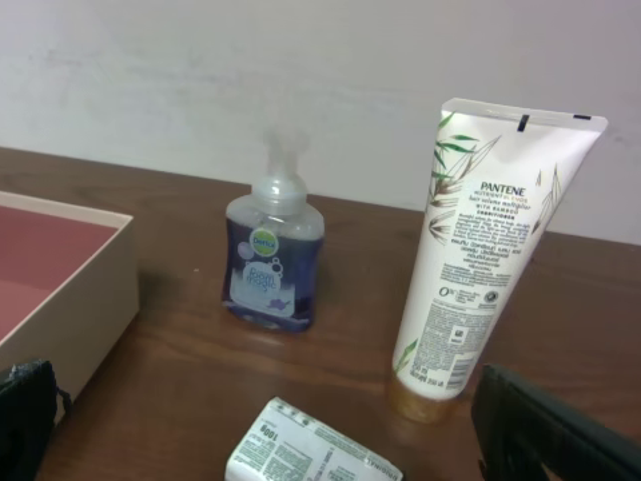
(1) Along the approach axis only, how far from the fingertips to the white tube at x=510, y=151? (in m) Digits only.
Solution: 0.146
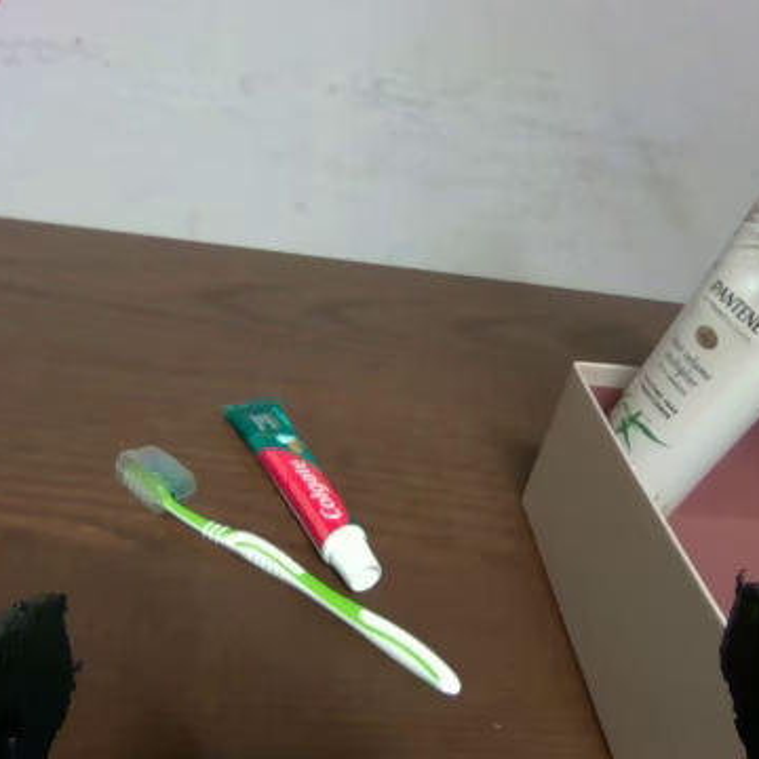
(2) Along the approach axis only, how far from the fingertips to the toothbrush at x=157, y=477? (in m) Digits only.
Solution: 0.201
